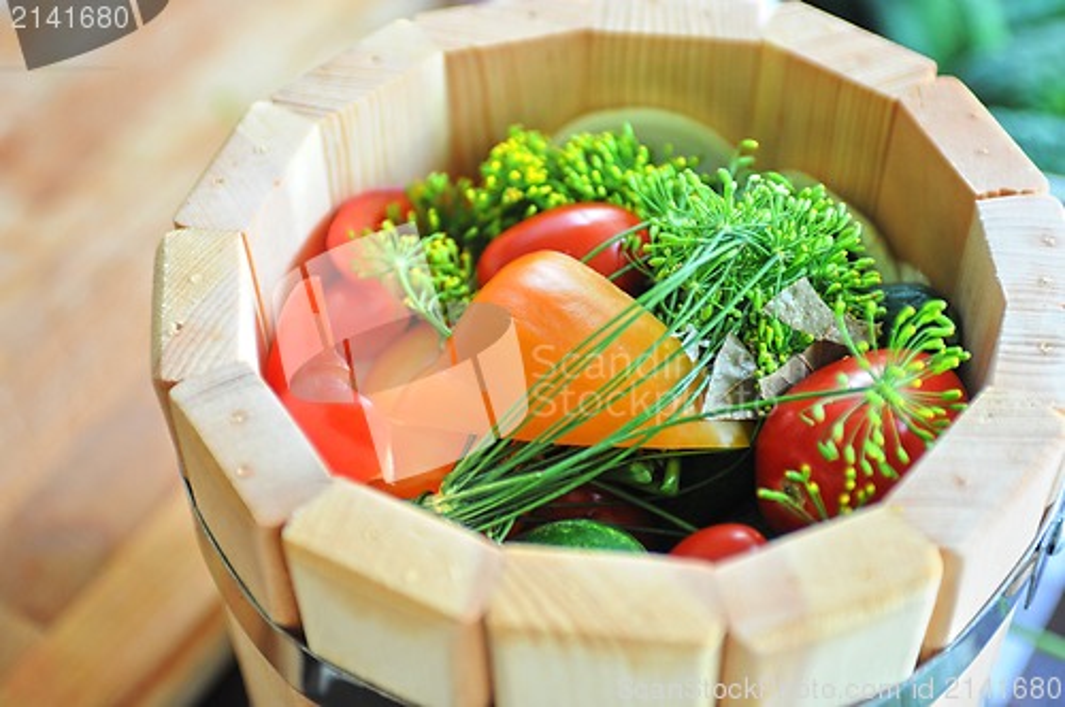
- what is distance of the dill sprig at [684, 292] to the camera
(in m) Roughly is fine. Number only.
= 0.61
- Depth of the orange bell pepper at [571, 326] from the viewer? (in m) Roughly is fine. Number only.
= 0.59
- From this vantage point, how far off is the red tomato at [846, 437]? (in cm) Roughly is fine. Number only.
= 56
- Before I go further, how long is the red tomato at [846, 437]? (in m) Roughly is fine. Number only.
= 0.06
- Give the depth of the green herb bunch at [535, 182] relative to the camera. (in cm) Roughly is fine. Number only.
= 65
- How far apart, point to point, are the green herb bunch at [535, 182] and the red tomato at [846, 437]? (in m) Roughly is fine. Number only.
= 0.14
